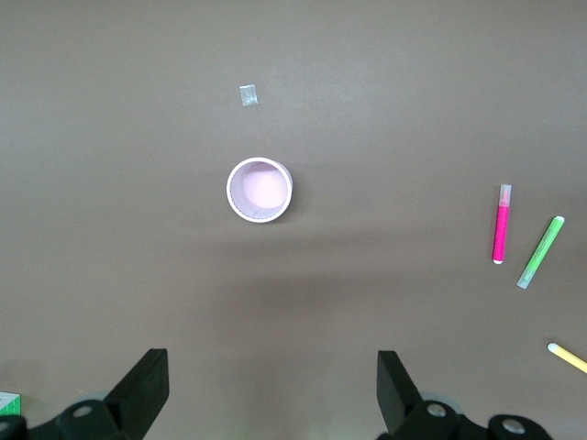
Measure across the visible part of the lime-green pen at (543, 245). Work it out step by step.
True span ≈ 13.0 cm
Edge pixels: (520, 287), (560, 216)
Span in pixels = sqrt((560 - 520)^2 + (287 - 216)^2) = 81 px
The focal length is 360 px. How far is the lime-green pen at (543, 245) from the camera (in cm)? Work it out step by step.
Distance = focal length * true span / span in pixels = 360 * 13.0 / 81 = 57.8 cm
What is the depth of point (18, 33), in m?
0.56
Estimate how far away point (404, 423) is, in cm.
10.4
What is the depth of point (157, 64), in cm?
55.8
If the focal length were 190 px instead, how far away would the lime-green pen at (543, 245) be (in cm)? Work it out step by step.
Distance = focal length * true span / span in pixels = 190 * 13.0 / 81 = 30.5 cm
